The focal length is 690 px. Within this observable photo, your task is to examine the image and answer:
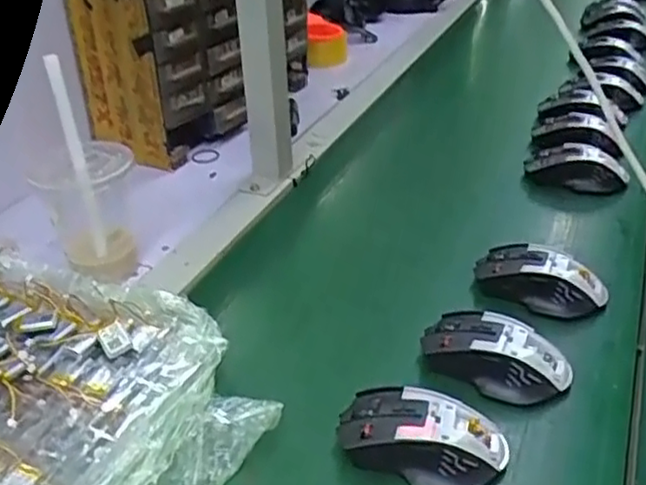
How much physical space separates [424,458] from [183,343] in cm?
19.5

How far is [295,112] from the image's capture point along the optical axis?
1.03m

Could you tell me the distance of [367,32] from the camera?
137.5cm

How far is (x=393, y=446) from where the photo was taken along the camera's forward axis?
0.47m

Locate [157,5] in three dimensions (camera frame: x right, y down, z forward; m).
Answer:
(-0.189, -0.271, 0.789)

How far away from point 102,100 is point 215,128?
15.0 centimetres

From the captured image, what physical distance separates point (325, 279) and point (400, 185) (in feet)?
0.64

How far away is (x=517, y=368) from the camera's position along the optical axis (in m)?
0.53

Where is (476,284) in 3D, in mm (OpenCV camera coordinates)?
(145, 40, 650)

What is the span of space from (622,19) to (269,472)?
1.12 meters

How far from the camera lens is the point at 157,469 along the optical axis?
428 mm

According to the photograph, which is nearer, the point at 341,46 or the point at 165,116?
the point at 165,116

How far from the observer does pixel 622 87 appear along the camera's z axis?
1.01m

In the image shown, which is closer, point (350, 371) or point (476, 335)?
point (476, 335)

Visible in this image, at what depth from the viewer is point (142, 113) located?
0.87m

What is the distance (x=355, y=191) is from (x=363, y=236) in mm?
68

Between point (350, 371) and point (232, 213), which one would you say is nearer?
point (232, 213)

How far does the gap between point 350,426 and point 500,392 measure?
0.13 m

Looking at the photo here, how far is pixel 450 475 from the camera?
463 millimetres

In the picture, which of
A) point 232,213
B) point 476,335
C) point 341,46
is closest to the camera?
point 476,335

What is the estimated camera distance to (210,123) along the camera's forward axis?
949mm

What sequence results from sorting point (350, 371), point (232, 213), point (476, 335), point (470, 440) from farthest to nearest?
point (350, 371), point (232, 213), point (476, 335), point (470, 440)

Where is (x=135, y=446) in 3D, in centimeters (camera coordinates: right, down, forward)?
(-12.0, 13.0, 44.1)
